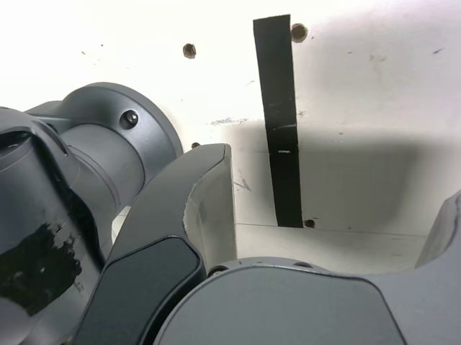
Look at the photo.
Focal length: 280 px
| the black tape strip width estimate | 1.9 cm. |
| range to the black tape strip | 15.3 cm. |
